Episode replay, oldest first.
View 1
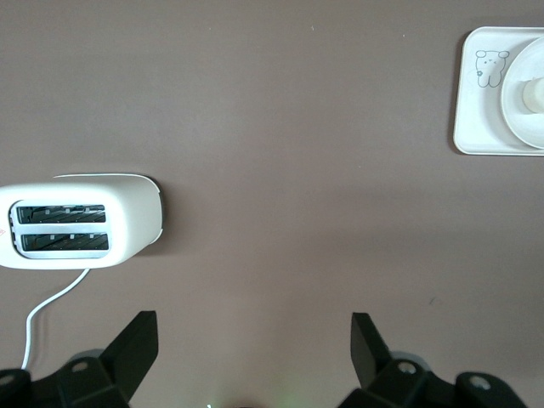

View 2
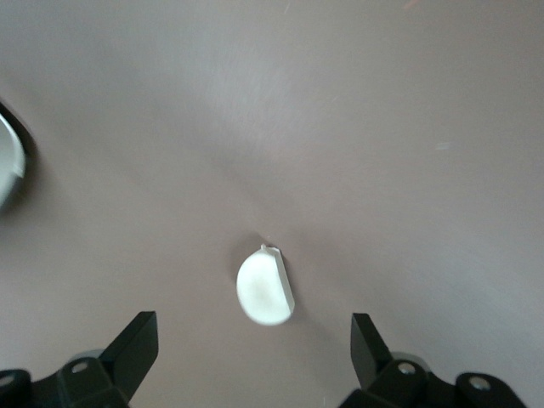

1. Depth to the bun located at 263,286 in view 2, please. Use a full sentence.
Looking through the camera, the bun located at 263,286 in view 2 is about 28.3 cm away.
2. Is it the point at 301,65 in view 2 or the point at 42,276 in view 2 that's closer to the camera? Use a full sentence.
The point at 301,65 in view 2 and the point at 42,276 in view 2 differ in depth, and the closer of them is the point at 301,65 in view 2.
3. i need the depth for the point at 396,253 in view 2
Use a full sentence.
In camera coordinates, the point at 396,253 in view 2 has a depth of 29.8 cm.
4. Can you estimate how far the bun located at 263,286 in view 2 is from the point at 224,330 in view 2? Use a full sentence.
The point at 224,330 in view 2 and the bun located at 263,286 in view 2 sit about 8.4 cm from each other.
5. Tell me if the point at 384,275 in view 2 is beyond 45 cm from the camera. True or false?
false
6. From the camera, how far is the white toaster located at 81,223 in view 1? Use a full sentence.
The depth of the white toaster located at 81,223 in view 1 is 48.9 cm.
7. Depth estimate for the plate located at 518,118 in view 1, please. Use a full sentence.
The distance from the camera to the plate located at 518,118 in view 1 is 60.5 cm.
